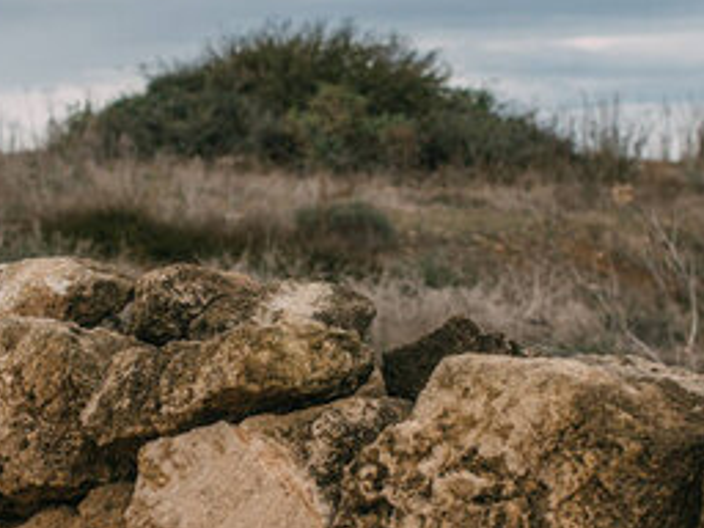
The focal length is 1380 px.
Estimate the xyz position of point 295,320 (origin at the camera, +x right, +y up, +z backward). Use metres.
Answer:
(-0.08, -0.08, -1.98)

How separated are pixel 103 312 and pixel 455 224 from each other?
6.81m

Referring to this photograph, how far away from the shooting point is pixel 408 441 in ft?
5.63

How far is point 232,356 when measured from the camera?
6.39 ft

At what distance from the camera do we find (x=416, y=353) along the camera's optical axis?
7.64 ft

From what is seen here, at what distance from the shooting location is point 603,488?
1577 mm

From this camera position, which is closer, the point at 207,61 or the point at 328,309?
the point at 328,309

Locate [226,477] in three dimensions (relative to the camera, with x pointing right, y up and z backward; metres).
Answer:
(-0.18, -0.30, -1.94)

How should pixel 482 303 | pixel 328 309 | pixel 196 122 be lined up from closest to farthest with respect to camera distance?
pixel 328 309 → pixel 482 303 → pixel 196 122

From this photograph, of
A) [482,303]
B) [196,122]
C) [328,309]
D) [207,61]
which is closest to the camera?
[328,309]

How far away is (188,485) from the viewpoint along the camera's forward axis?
196cm

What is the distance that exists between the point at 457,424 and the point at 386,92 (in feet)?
47.9

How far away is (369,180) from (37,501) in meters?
10.1

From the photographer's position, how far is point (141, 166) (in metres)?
10.9

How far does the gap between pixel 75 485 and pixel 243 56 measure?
14756 mm

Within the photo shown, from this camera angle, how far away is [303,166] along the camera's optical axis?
1300cm

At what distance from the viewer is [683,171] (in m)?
13.4

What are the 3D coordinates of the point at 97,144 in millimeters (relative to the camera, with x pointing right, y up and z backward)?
(-2293, 1081, -12374)

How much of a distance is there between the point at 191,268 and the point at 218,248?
4.92 metres

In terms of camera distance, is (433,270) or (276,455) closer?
(276,455)

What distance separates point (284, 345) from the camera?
1944 mm

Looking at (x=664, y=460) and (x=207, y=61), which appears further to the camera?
(x=207, y=61)

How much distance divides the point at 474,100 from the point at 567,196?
569 centimetres
